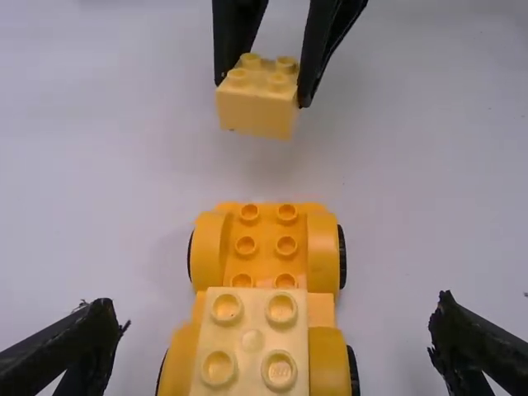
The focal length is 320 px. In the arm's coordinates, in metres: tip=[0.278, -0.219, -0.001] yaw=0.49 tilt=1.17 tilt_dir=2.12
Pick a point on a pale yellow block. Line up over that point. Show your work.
Pale yellow block: at (252, 340)
Where the gripper would land: (273, 319)
Offset right in the image ≈ -0.006 m
Offset up in the image ≈ -0.006 m
Image right, in the arm's axes = (cos(yaw), sin(yaw)) = (cos(0.49), sin(0.49)) = (0.882, 0.471)
Image up, in the arm's axes = (-sin(yaw), cos(yaw)) = (-0.471, 0.882)
Move = offset right · image right + offset up · image up = -0.006 · (0.882, 0.471) + (-0.006) · (-0.471, 0.882) = (-0.002, -0.008) m
Goal = tip + move = (0.278, -0.219) + (-0.002, -0.008) = (0.276, -0.227) m
Distance to move = √((-0.002)² + (-0.008)²) = 0.008 m
Lined up already (within 0.02 m)? 0.008 < 0.02, so yes
